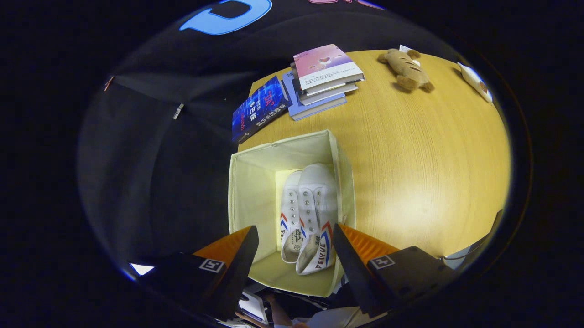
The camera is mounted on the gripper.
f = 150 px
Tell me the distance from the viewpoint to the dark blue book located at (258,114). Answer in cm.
Roughly 44.6 centimeters.
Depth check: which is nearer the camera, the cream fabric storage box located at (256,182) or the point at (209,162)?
That would be the cream fabric storage box located at (256,182).
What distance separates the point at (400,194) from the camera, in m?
About 0.263 meters from the camera.
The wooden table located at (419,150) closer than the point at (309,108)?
Yep.
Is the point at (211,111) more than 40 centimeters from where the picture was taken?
Yep.
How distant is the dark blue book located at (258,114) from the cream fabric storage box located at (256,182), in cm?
~27.0 centimeters
